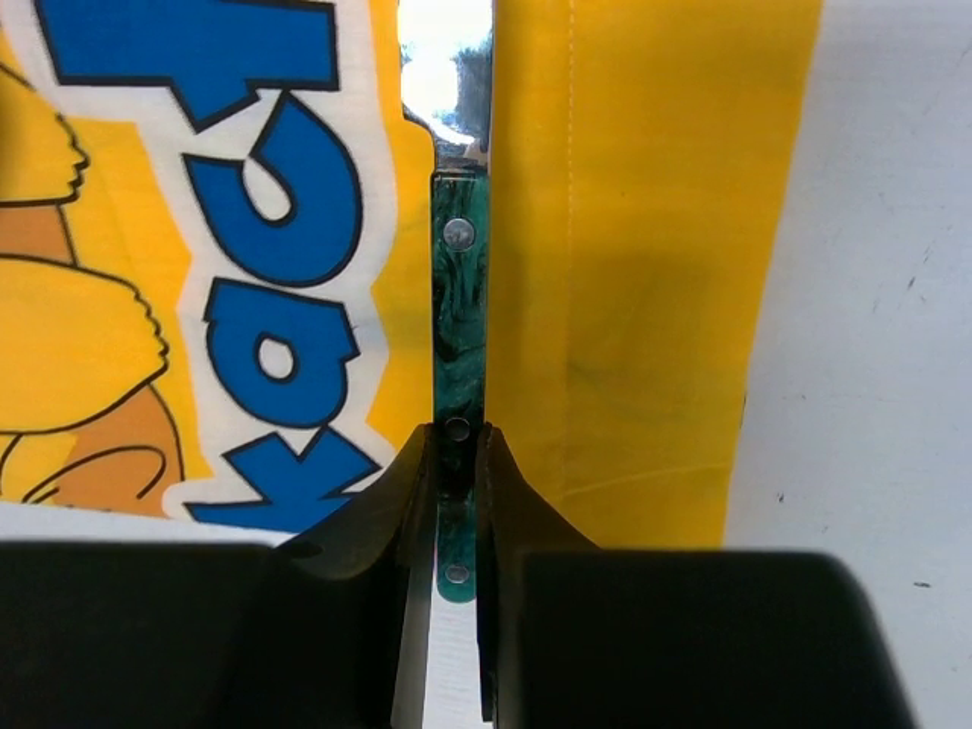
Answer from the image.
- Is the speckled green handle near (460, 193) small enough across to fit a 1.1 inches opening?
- Yes
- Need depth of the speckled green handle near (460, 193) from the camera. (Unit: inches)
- Somewhere near 4.6 inches.
